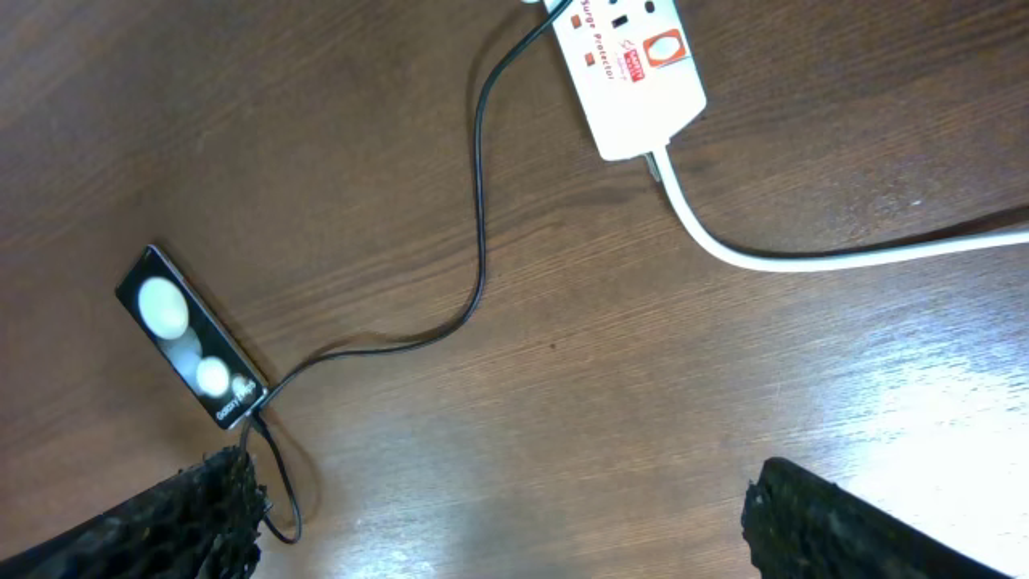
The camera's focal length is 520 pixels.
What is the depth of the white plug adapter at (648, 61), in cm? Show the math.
Actual span ~ 6.6 cm
Edge pixels: (576, 89), (689, 47)
Span in the image = sqrt((689 - 576)**2 + (89 - 47)**2) = 121 px
Distance = focal length * actual span / span in the image = 520 * 6.6 / 121 = 28.4 cm
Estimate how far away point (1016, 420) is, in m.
0.303
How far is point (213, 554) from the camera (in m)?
0.082
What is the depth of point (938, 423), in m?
0.314
